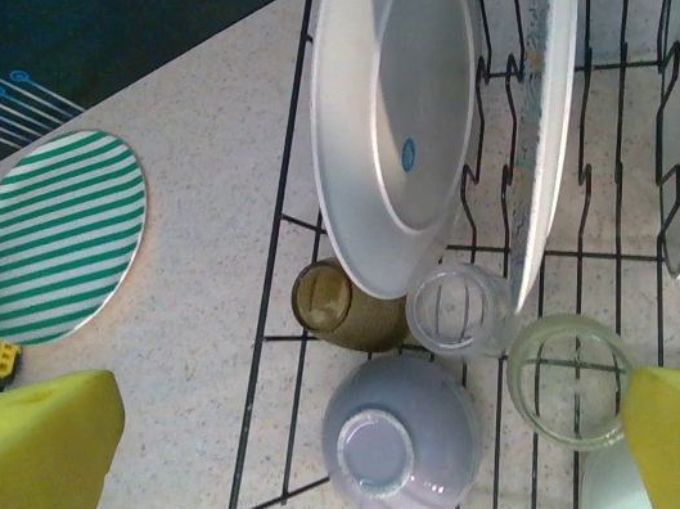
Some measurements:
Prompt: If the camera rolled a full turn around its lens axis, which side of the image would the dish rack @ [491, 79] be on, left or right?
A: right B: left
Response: A

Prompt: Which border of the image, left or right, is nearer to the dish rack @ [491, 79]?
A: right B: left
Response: A

